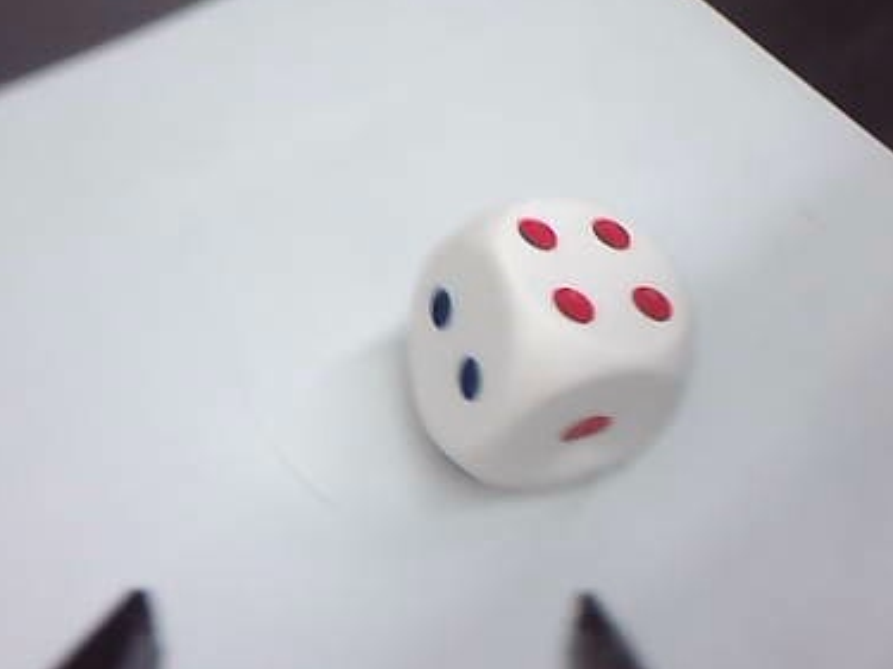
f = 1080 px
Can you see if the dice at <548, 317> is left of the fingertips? No
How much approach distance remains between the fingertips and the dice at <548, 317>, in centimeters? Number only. 22.4
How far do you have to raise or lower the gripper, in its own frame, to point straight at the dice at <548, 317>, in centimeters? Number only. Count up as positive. -12.4
